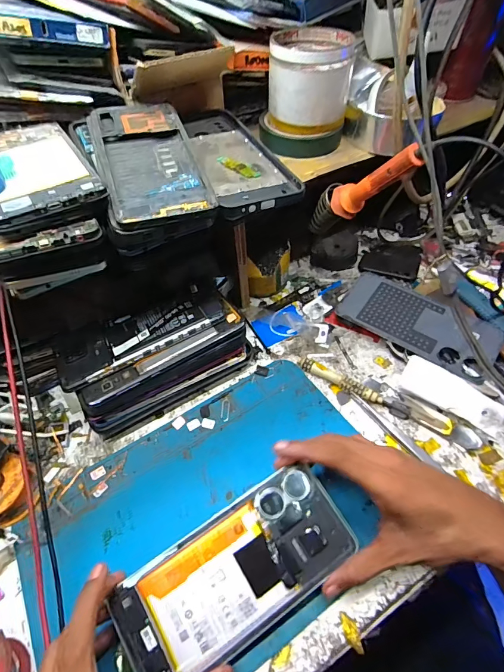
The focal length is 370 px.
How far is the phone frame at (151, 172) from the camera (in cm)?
29.6
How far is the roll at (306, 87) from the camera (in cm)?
38.1
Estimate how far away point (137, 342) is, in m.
0.343
